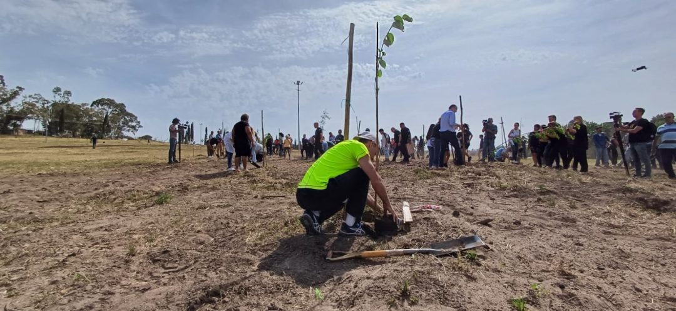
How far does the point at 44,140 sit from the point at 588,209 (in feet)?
178

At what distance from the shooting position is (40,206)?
6.45m

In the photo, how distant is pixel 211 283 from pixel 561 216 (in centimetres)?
417

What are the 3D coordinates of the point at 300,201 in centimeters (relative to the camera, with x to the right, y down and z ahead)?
(-38, 47, 381)

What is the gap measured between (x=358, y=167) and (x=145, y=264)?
229 centimetres

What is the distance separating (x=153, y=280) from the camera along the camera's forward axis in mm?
3271

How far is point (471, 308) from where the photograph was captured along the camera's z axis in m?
2.34

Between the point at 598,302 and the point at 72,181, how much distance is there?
10.3 meters

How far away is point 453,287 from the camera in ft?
8.36

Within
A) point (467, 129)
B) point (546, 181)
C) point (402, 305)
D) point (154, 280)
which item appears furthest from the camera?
point (467, 129)

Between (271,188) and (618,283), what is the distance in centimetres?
569

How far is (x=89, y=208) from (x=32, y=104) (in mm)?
68522

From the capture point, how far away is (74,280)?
10.8 ft

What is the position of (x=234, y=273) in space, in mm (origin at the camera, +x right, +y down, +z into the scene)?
(-877, 997, 3172)

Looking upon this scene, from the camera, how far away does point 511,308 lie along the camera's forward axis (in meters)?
2.36

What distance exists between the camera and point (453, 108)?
30.4 ft

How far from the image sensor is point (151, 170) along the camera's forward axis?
1107 centimetres

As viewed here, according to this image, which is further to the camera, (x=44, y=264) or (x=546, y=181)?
(x=546, y=181)

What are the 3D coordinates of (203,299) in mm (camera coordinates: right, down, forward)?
(-987, 1053, 2740)

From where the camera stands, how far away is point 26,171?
427 inches

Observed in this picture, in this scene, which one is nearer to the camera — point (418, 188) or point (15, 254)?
point (15, 254)

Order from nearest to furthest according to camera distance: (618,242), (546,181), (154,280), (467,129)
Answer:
(154,280) → (618,242) → (546,181) → (467,129)

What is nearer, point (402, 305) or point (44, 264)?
point (402, 305)
